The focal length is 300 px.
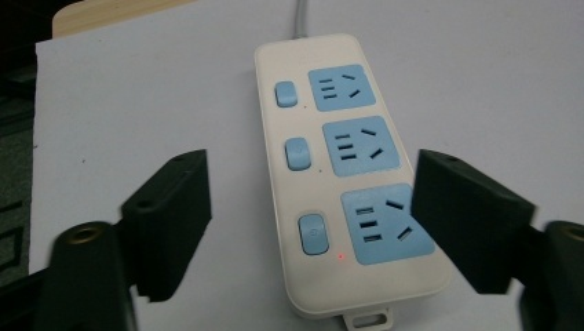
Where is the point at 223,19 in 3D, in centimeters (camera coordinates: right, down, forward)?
(-6.0, -12.7, 25.9)

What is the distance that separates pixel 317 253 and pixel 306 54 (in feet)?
0.41

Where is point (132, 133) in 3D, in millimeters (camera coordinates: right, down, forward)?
(-108, -22, 203)

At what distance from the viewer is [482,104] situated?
0.20 m

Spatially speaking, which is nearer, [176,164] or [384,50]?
[176,164]

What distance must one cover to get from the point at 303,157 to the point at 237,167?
0.175ft

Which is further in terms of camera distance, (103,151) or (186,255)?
(103,151)

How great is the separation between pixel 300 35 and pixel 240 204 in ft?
0.48

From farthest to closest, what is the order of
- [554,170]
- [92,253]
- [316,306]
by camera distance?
1. [554,170]
2. [316,306]
3. [92,253]

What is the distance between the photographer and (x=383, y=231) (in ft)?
0.43

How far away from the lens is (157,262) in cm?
6.9

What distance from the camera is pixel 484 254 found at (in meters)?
0.07

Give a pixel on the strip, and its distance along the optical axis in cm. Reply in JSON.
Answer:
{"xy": [331, 171], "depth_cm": 14.7}

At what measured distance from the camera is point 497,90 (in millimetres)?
205

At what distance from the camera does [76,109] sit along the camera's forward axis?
0.710ft

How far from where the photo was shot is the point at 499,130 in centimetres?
18.9

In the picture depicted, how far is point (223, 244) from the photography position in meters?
0.16

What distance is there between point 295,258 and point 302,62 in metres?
0.12
